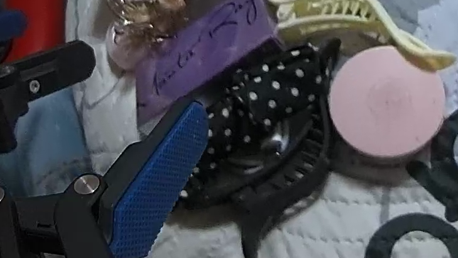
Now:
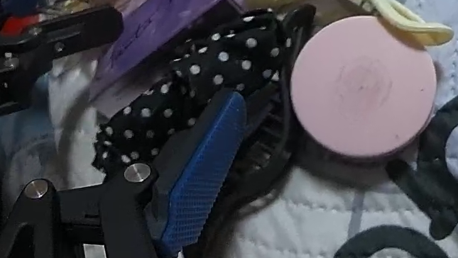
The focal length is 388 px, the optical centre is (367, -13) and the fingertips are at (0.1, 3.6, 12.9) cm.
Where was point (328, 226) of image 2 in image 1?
[363, 218]
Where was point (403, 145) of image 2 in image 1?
[420, 148]
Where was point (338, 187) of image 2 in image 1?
[368, 186]
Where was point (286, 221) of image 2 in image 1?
[328, 216]
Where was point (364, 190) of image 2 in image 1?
[390, 187]
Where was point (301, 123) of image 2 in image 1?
[341, 135]
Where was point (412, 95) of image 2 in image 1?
[427, 109]
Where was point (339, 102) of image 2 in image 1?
[370, 117]
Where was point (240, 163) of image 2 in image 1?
[288, 170]
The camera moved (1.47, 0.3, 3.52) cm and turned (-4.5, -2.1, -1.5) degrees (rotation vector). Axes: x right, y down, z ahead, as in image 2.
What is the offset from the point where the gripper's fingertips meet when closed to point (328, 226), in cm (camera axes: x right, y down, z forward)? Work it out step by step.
In image 1: (363, 218)
Lens distortion: significant, but it mostly cancels in the depth
Without the rotation = (363, 218) rotated by (4.5, 2.1, 1.5) degrees = (372, 179)
Parallax in y = 179 - 226 = -47 px
Pixels from centre = 179 - (-13) = 192 px
Depth = (focal length * move down - pixels from centre * move ahead) / parallax = (388 * 0.3 - 192 * 3.52) / (-47) = (116.4 - 675.84) / (-47) = -559.44 / (-47) = 11.9 cm
Right of the camera ~ -1.4 cm
Down from the camera ~ 8.5 cm
Offset = (right, down, depth) - fingertips = (-1.4, 8.5, 11.9) - (0.1, 3.6, 12.9) = (-1.5, 4.9, -1.0) cm
If I closed now, would that point be between the fingertips? no
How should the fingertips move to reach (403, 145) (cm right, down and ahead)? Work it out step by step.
In image 1: (420, 148)
Lens distortion: too large to triangulate
Depth by eye ~ 12.0 cm
Right of the camera ~ 1.2 cm
Down from the camera ~ 5.2 cm
Offset = (right, down, depth) - fingertips = (1.2, 5.2, 12.0) - (0.1, 3.6, 12.9) = (1.1, 1.6, -0.9) cm
If I closed now, would that point be between the fingertips? maybe
